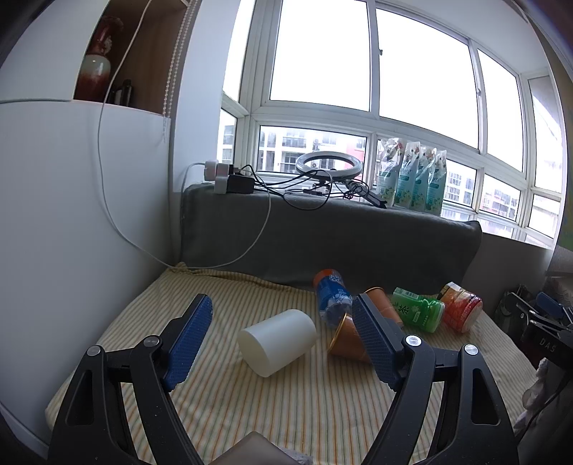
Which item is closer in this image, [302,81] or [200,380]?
[200,380]

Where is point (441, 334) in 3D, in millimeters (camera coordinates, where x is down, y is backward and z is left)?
(198, -332, -326)

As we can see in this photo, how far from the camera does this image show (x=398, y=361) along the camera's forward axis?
6.6 cm

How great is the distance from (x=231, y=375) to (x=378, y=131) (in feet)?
4.342

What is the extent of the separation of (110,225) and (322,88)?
49.57 inches

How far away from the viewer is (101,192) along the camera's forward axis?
29.8 centimetres

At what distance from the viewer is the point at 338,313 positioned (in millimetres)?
353

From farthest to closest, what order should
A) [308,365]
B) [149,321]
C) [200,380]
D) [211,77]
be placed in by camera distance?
[211,77] > [149,321] > [308,365] > [200,380]

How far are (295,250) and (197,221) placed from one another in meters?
0.256

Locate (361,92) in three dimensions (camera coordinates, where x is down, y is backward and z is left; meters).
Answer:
(-0.867, -1.040, -0.471)

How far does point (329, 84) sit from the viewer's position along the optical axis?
1050 mm

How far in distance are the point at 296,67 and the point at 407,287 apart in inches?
50.98

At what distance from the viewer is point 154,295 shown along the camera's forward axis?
15.58 inches

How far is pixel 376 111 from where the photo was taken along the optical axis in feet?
3.470

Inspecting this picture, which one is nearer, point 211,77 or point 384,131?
point 211,77

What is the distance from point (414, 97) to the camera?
100.6cm

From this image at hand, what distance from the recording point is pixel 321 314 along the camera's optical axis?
1.219 feet
